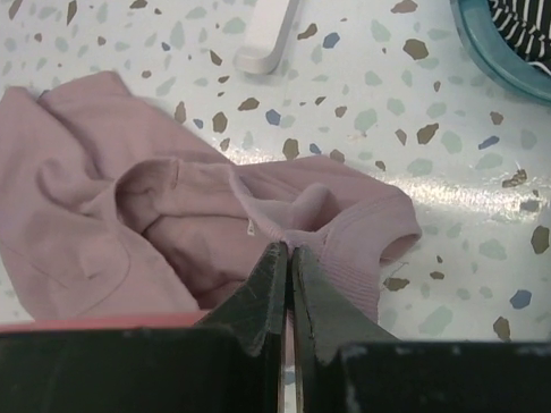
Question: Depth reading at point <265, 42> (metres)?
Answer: 0.370 meters.

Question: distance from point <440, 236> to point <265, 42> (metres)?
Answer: 0.211 meters.

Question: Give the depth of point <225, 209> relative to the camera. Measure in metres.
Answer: 0.359 meters.

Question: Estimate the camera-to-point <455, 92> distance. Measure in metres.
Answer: 0.342 meters.

